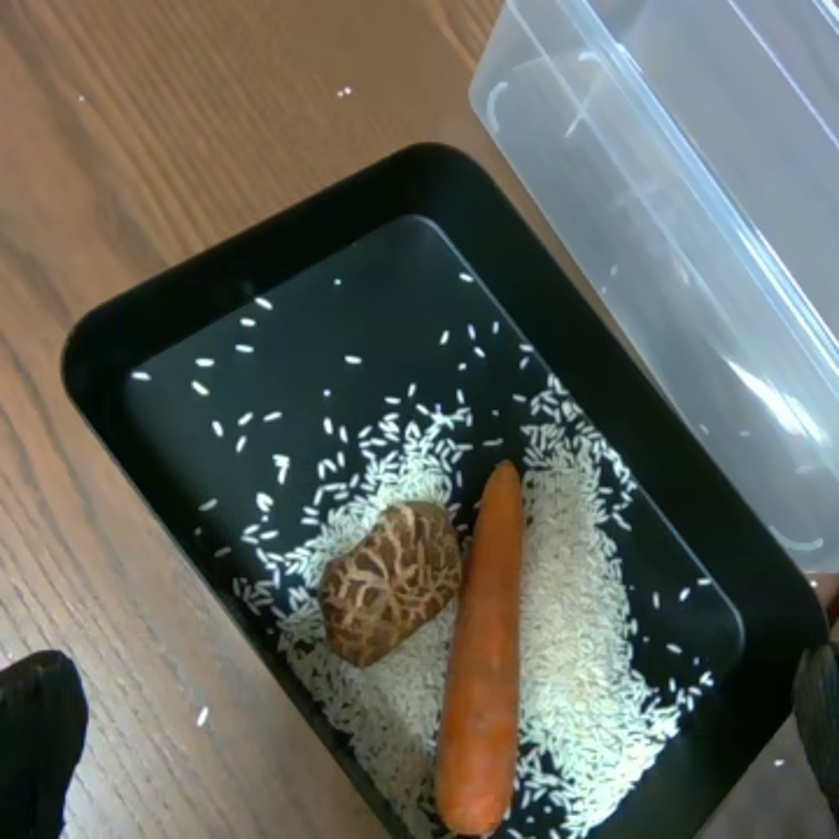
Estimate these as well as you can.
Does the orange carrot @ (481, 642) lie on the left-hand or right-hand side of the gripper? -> Right
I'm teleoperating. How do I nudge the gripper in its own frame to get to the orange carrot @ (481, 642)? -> Right 0.6 inches, down 4.8 inches and forward 5.6 inches
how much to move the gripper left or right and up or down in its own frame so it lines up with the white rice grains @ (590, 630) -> Right 2.4 inches and down 5.7 inches
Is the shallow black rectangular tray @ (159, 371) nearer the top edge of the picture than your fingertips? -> Yes
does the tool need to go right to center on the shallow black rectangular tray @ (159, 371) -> No
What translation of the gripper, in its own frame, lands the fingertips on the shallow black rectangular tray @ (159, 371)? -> Left 4.3 inches, down 1.6 inches and forward 7.9 inches
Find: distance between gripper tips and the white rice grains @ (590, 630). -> 9.2 inches
